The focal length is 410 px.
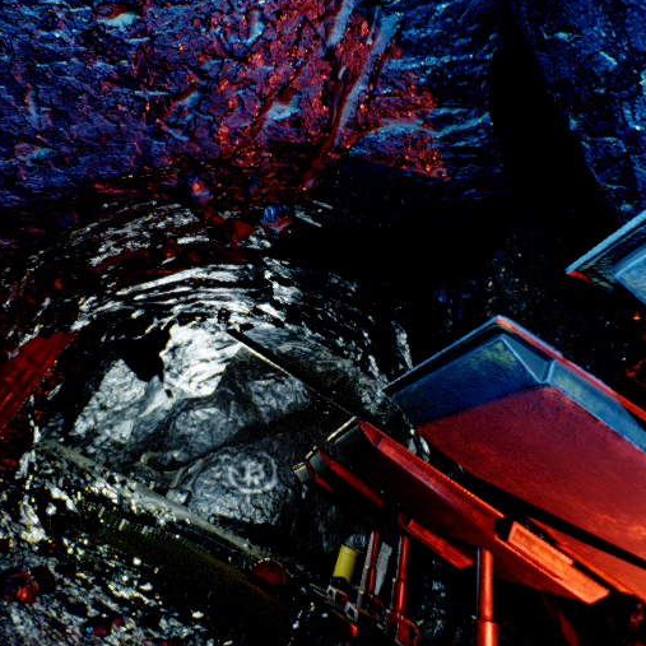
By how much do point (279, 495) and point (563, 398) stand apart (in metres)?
14.6

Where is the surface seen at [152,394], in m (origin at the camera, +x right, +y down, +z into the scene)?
(-5.85, 2.37, 13.97)

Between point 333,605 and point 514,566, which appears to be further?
point 333,605

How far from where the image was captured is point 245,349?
16237 millimetres

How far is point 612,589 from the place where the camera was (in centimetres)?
564

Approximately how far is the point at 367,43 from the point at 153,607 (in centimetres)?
476

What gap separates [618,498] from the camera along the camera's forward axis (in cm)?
264

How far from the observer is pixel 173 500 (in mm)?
14175

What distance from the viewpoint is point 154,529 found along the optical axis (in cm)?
939

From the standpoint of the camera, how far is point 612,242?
1.33 meters

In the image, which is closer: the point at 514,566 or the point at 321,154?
the point at 321,154

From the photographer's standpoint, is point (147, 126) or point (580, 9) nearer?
point (580, 9)

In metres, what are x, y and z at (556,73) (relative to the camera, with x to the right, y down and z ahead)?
(0.80, -0.87, 1.37)

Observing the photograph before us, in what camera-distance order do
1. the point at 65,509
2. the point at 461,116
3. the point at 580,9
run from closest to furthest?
the point at 580,9 → the point at 461,116 → the point at 65,509

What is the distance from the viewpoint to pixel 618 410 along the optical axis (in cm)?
223

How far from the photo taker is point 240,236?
2813 mm

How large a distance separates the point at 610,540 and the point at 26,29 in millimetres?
4441

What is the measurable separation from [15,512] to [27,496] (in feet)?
1.41

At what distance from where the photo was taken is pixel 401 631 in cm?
710

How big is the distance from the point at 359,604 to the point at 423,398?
7.70 meters

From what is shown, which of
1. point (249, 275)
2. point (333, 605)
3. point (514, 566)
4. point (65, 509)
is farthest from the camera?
point (333, 605)

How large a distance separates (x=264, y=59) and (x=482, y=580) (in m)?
5.85

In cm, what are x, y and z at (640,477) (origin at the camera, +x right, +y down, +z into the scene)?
(171, 82, 235)
